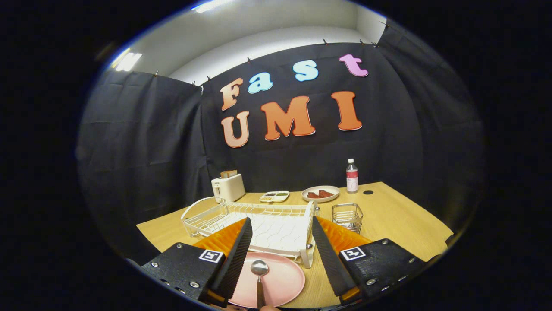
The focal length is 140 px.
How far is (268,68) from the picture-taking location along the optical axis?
92.2cm

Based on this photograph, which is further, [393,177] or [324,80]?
[324,80]

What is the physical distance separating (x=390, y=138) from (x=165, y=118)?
169.3 centimetres

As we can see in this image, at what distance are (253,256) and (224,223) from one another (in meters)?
0.256

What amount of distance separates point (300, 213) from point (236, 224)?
414 millimetres

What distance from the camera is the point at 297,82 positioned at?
0.867m

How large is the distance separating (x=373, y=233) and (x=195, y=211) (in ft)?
2.573

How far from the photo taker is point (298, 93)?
87.4 cm

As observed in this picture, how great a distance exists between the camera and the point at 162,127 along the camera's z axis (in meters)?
0.811

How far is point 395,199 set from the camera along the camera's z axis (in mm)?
421

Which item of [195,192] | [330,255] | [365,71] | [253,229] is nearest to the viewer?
[330,255]

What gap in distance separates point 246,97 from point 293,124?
19.15 inches

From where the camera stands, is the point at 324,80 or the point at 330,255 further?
the point at 324,80

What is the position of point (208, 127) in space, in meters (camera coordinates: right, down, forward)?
(-0.649, -0.348, 1.135)

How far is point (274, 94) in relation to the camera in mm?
931

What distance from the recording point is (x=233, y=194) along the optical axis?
2.507 ft

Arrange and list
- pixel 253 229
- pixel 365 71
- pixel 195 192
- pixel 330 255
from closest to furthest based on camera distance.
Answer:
pixel 330 255, pixel 253 229, pixel 365 71, pixel 195 192

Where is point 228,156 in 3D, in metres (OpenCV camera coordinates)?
(-0.424, -0.047, 1.106)

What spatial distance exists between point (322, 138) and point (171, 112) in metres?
1.246

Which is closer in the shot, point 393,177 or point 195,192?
point 393,177

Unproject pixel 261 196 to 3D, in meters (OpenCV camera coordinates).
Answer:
(-0.115, 0.245, 0.832)

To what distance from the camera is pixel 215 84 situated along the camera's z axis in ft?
3.610

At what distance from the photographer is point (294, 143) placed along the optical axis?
91.8 cm
